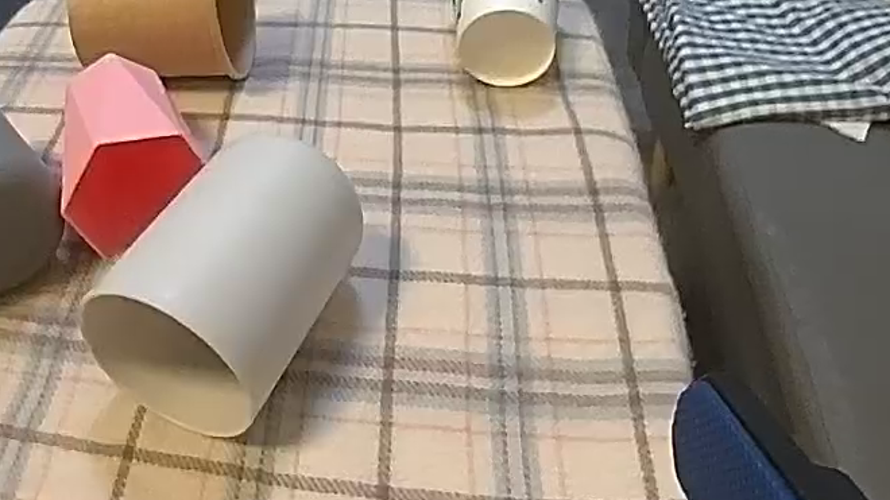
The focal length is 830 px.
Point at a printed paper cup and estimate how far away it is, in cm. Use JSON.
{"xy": [509, 16], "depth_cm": 43.1}
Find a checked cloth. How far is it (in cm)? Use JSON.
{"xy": [859, 50], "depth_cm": 77.6}
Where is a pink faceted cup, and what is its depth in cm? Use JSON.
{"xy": [124, 151], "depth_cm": 33.3}
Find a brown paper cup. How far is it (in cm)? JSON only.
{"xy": [165, 23], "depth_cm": 43.0}
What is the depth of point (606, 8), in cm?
160.1
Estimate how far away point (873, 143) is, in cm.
70.9
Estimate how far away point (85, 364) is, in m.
0.316
